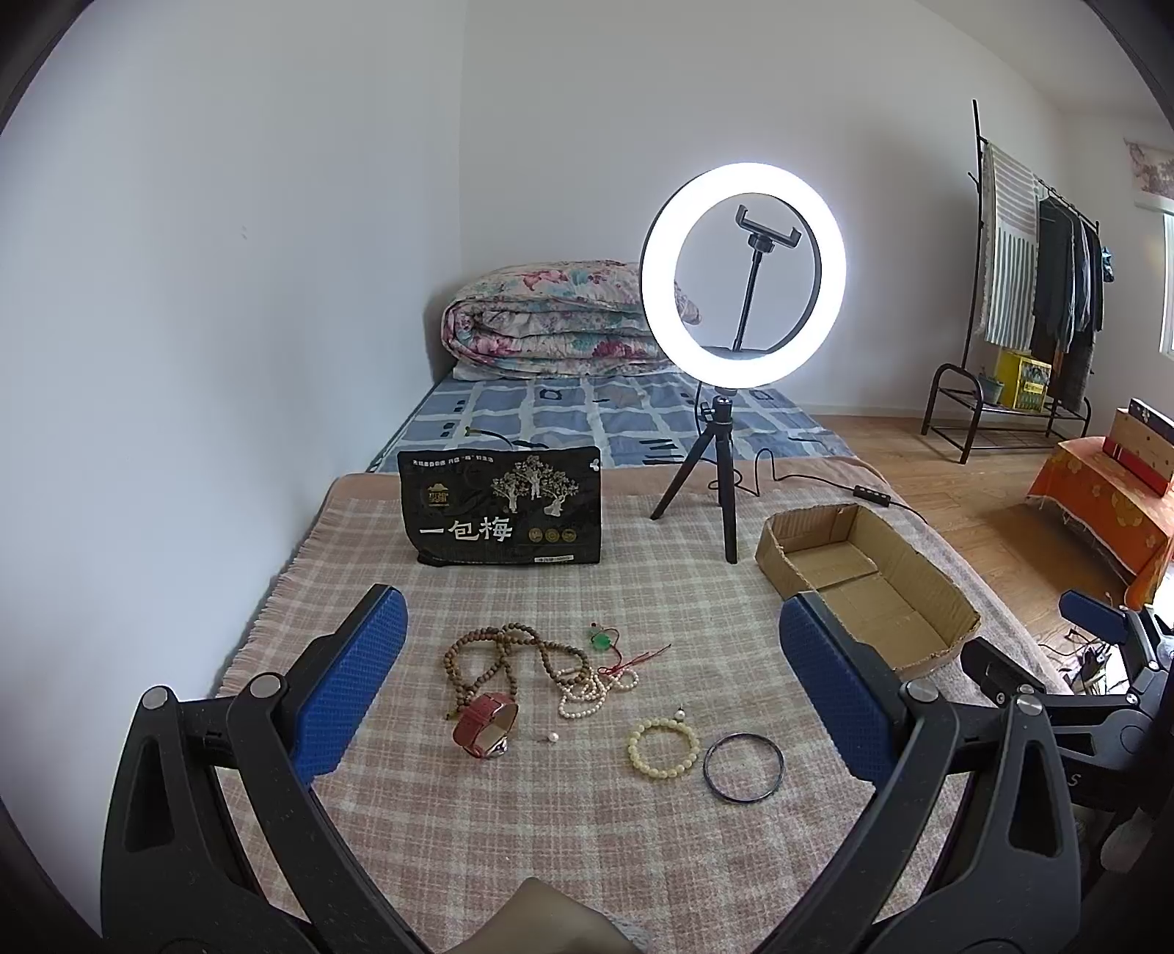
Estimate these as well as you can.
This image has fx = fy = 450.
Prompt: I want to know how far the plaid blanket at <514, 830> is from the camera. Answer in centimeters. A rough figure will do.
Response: That's 25 centimeters.

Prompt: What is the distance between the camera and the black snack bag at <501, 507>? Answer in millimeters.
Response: 519 millimeters, roughly.

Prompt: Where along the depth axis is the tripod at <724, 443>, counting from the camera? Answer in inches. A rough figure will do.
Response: Maybe 21 inches.

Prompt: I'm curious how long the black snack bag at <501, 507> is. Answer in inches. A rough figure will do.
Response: 9 inches end to end.

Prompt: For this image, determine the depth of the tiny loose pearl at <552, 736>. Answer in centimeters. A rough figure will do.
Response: That's 33 centimeters.

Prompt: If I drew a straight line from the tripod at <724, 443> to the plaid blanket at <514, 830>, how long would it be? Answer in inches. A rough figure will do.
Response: It comes to 19 inches.

